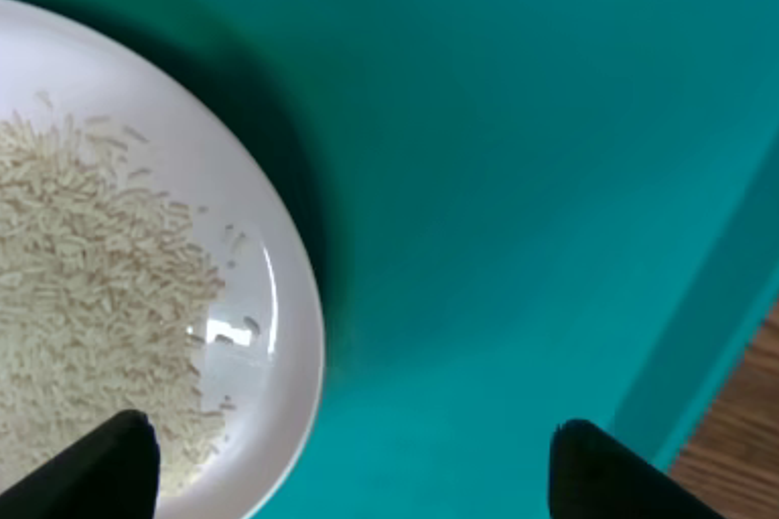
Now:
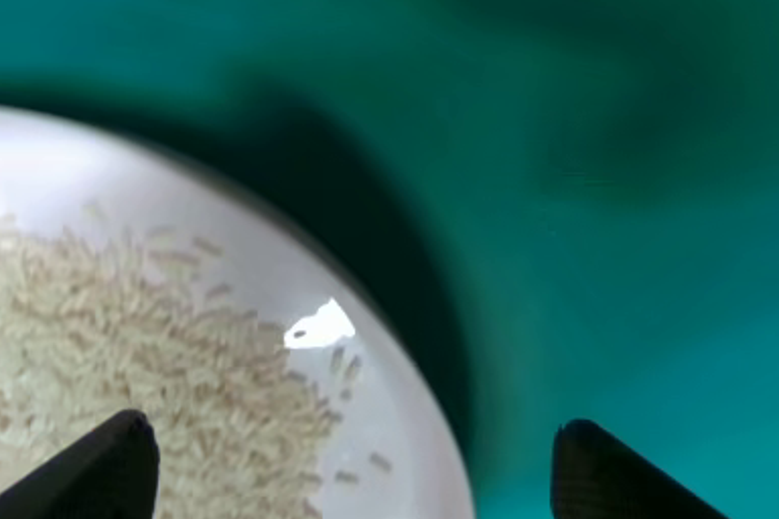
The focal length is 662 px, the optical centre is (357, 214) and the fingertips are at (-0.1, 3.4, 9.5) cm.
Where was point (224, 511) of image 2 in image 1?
[120, 365]
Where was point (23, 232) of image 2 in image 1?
out of view
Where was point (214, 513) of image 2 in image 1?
[111, 366]
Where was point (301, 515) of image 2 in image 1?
[183, 371]
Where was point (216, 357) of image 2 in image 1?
[130, 228]
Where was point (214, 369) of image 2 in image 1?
[127, 238]
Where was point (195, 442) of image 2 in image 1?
[106, 299]
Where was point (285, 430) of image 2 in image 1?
[179, 293]
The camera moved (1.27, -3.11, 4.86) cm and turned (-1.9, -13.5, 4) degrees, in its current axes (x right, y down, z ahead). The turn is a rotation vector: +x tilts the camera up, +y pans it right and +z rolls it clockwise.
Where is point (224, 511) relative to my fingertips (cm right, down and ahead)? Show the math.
In image 1: (120, 365)
Lens distortion: small
Corrected for the turn = (120, 365) rotated by (1.9, 13.5, -4) degrees = (296, 345)
Shift in y = 345 - 511 = -166 px
Pixels from centre = 345 - 214 = 131 px
Depth = (focal length * move down - pixels from centre * move ahead) / shift = (662 * (-3.11) - 131 * 4.86) / (-166) = (-2058.82 - 636.66) / (-166) = -2695.48 / (-166) = 16.2 cm
Right of the camera = (x - centre x) * depth / focal length = (224 - 357) * 16.2 / 662 = -3.3 cm
Down from the camera = (y - centre y) * depth / focal length = (511 - 214) * 16.2 / 662 = 7.3 cm
Offset = (right, down, depth) - fingertips = (-3.3, 7.3, 16.2) - (-0.1, 3.4, 9.5) = (-3.2, 3.9, 6.7) cm
Between the fingers? no
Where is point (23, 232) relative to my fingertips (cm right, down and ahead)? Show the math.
In image 1: out of view, so can't triangulate
Estimated depth ≈ 14.1 cm
Right of the camera = (x - centre x) * depth / focal length = (23 - 357) * 14.1 / 662 = -7.1 cm
Down from the camera = (y - centre y) * depth / focal length = (232 - 214) * 14.1 / 662 = 0.4 cm
Offset = (right, down, depth) - fingertips = (-7.1, 0.4, 14.1) - (-0.1, 3.4, 9.5) = (-7.0, -3.0, 4.6) cm
Between the fingers? no
